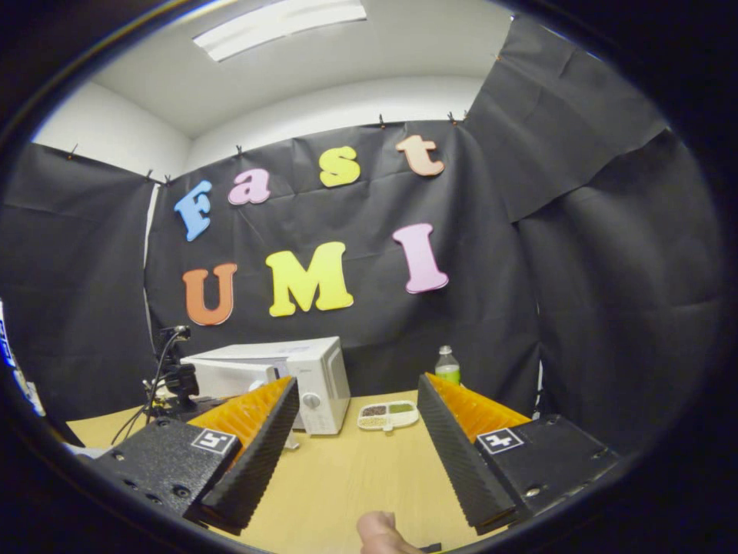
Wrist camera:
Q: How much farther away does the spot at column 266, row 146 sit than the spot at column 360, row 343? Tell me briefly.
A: It's 17.1 cm deeper.
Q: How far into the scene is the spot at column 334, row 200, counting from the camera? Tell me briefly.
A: That's 101.9 cm.
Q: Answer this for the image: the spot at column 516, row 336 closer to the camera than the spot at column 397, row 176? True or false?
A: true
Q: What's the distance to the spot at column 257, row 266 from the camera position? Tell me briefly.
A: I'd say 98.5 cm.
